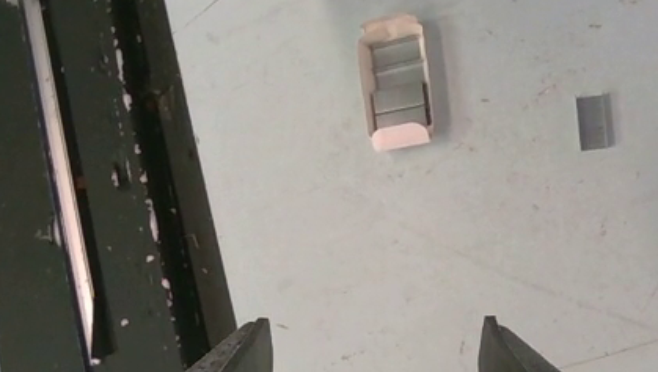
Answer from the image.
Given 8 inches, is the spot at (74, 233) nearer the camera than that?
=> No.
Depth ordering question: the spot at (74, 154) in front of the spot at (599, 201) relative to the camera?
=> No.
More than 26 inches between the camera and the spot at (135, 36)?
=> No.
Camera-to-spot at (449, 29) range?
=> 13.9 inches.
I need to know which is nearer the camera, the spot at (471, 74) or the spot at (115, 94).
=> The spot at (471, 74).
